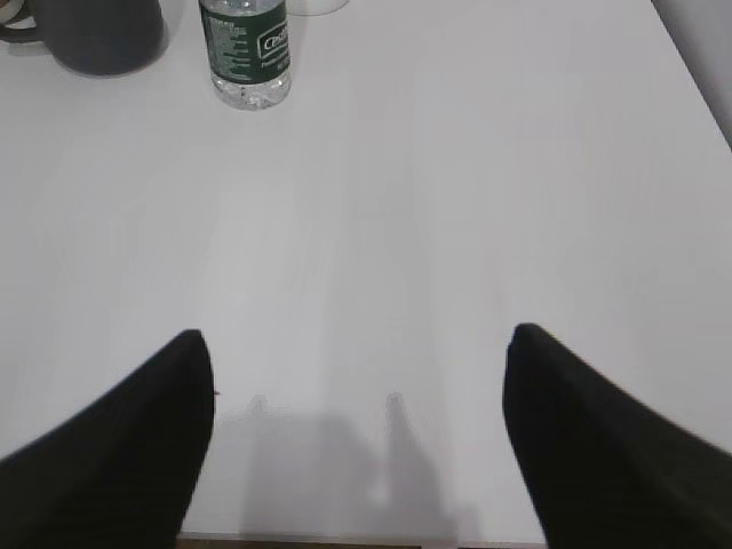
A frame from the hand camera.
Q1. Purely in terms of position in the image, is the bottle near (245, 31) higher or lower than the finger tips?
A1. higher

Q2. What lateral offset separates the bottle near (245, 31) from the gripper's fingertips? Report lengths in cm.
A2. 6.9cm to the left

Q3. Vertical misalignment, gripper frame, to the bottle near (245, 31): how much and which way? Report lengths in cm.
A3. 5.3cm up

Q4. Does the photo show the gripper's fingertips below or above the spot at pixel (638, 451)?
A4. above

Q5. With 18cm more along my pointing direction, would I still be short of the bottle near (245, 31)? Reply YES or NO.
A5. YES

